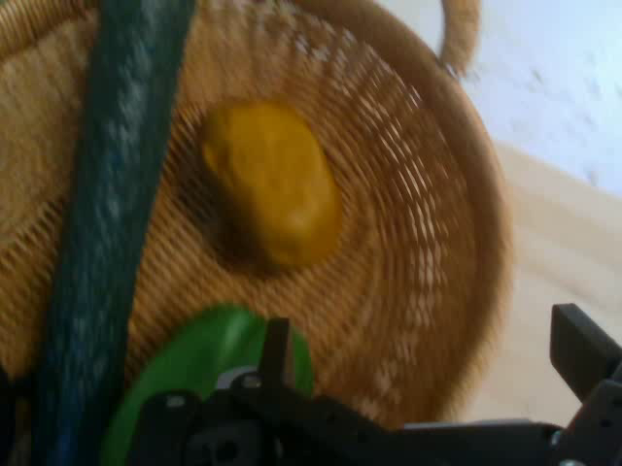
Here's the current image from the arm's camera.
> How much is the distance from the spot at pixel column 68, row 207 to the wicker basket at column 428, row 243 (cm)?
17.3cm
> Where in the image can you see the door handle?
I don't see the door handle anywhere in the frame.
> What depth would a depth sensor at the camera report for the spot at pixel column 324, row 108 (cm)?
33.2cm
